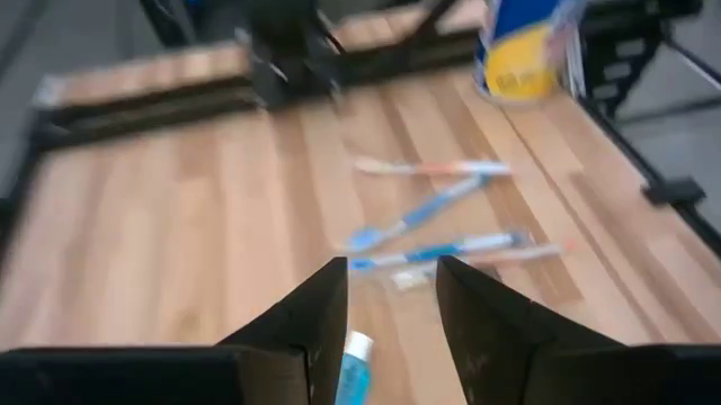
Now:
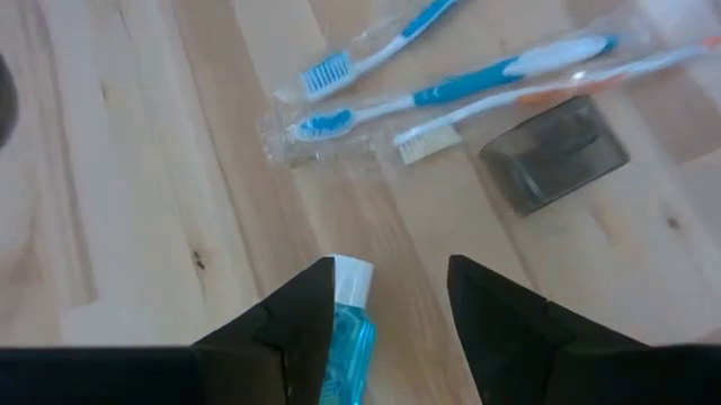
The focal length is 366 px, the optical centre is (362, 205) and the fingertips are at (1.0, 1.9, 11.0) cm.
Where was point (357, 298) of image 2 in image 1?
[364, 356]
